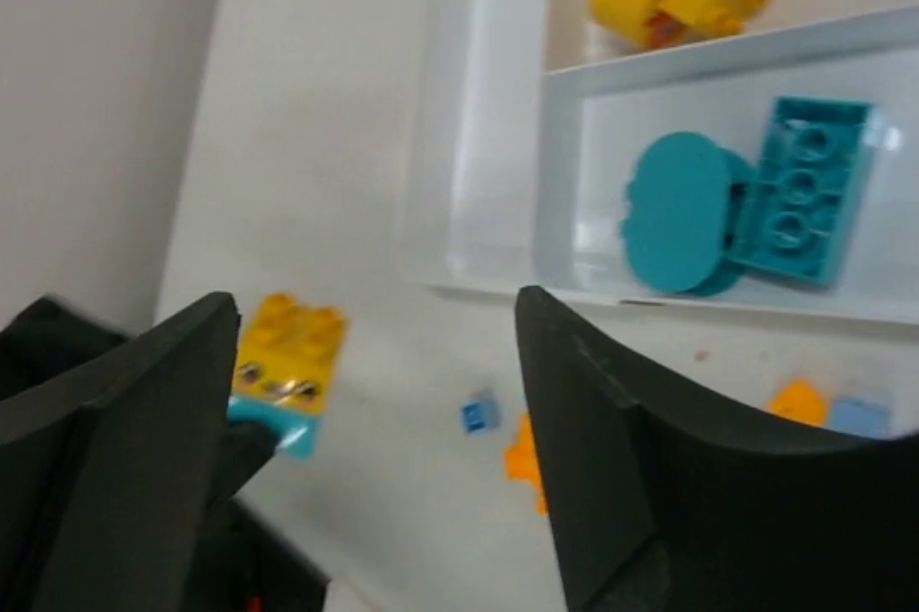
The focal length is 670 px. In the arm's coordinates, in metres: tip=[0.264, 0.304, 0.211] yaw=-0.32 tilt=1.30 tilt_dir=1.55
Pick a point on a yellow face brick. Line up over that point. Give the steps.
Yellow face brick: at (291, 342)
Where the gripper would land: (725, 350)
Offset right in the picture: about -0.068 m
Offset up in the picture: about -0.001 m
Picture right, in the arm's axes = (cos(yaw), sin(yaw)) = (cos(-0.32), sin(-0.32)) = (0.949, -0.315)
Picture up, in the arm's axes = (-sin(yaw), cos(yaw)) = (0.315, 0.949)
Move = offset right * picture right + offset up * picture up = -0.068 * (0.949, -0.315) + (-0.001) * (0.315, 0.949) = (-0.065, 0.020) m
Goal = tip + move = (0.264, 0.304) + (-0.065, 0.020) = (0.199, 0.324) m
Length of the move = sqrt((-0.065)^2 + 0.020^2) = 0.068 m
Lined up before the move (within 0.02 m)? 0.068 >= 0.02, so no
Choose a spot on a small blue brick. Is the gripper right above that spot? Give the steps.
Small blue brick: at (860, 418)
Where the gripper would land: (725, 350)
Offset right in the picture: about 0.046 m
Offset up in the picture: about -0.028 m
Picture right, in the arm's axes = (cos(yaw), sin(yaw)) = (cos(-0.32), sin(-0.32)) = (0.949, -0.315)
Picture up, in the arm's axes = (-sin(yaw), cos(yaw)) = (0.315, 0.949)
Move = offset right * picture right + offset up * picture up = 0.046 * (0.949, -0.315) + (-0.028) * (0.315, 0.949) = (0.035, -0.041) m
Goal = tip + move = (0.264, 0.304) + (0.035, -0.041) = (0.299, 0.263) m
Length of the move = sqrt(0.035^2 + (-0.041)^2) = 0.054 m
Lined up (within 0.02 m)? 0.054 >= 0.02, so no
